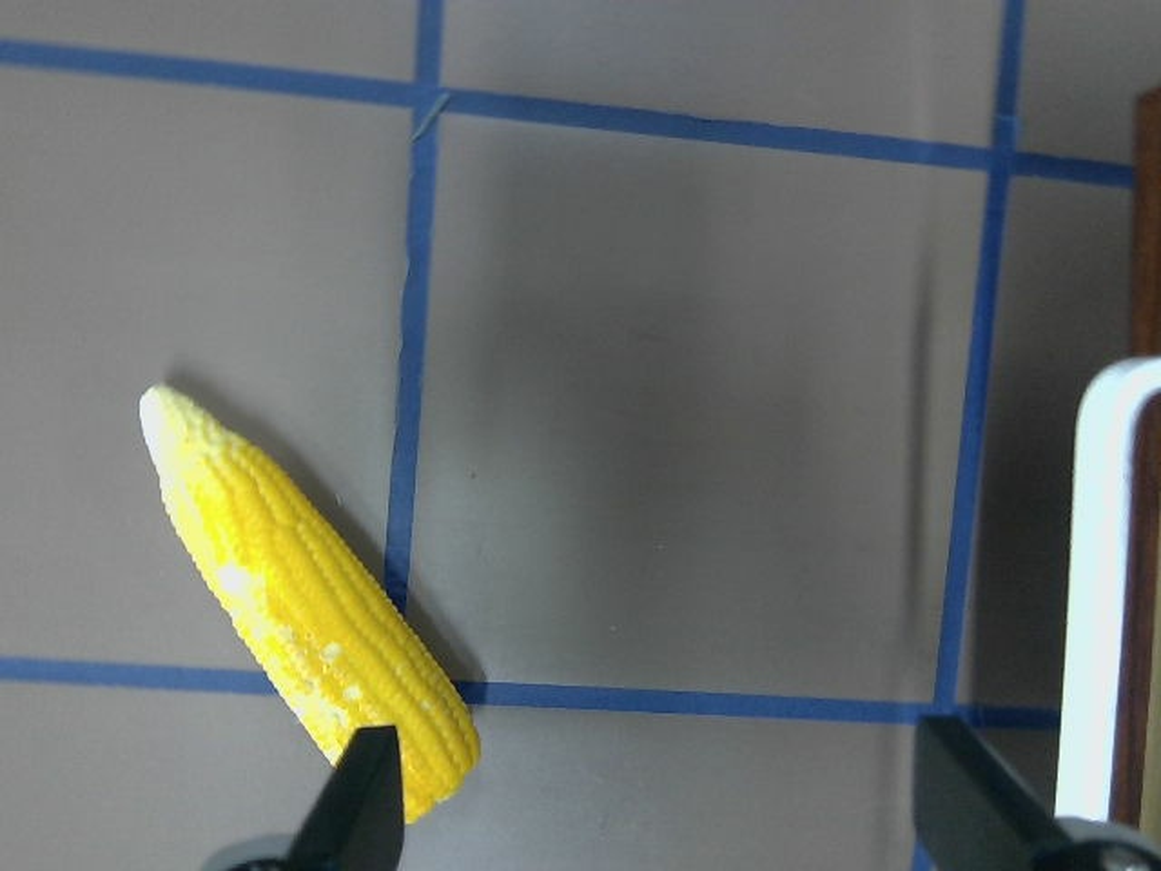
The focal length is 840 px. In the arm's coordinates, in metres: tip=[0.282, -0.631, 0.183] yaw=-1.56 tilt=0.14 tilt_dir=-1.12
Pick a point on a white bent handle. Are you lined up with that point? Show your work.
White bent handle: at (1127, 385)
Spot straight below the gripper: (560, 552)
Error right in the image: about 0.135 m
Error up in the image: about 0.065 m
Image right, in the arm's axes = (cos(yaw), sin(yaw)) = (cos(-1.56), sin(-1.56)) = (0.011, -1.000)
Image up, in the arm's axes = (-sin(yaw), cos(yaw)) = (1.000, 0.011)
Move = error right * image right + error up * image up = 0.135 * (0.011, -1.000) + 0.065 * (1.000, 0.011) = (0.066, -0.134) m
Goal = tip + move = (0.282, -0.631) + (0.066, -0.134) = (0.348, -0.765) m
Length of the move = sqrt(0.066^2 + (-0.134)^2) = 0.149 m
Lined up (within 0.02 m)? 0.149 >= 0.02, so no
